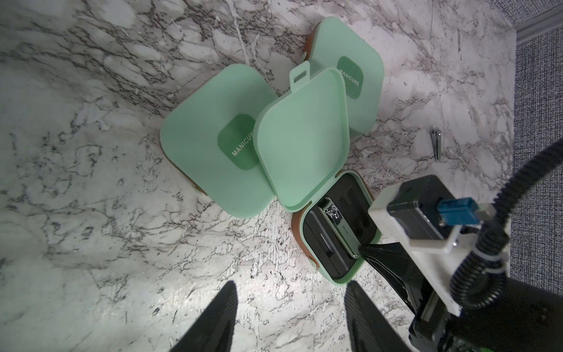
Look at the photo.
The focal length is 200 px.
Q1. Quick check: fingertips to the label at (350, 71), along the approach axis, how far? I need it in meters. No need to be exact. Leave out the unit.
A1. 0.19

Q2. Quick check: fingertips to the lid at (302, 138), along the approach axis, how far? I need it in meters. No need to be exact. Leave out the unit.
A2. 0.11

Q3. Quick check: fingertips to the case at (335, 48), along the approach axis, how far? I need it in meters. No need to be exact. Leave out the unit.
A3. 0.19

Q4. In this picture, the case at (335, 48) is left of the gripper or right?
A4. right

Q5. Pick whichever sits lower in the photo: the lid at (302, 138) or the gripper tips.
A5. the gripper tips

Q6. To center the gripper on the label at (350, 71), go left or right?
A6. right

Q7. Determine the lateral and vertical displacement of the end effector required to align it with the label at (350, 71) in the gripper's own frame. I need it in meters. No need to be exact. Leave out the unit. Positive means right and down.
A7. (0.07, -0.09)

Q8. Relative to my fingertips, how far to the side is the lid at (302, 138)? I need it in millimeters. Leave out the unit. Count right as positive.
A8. 14

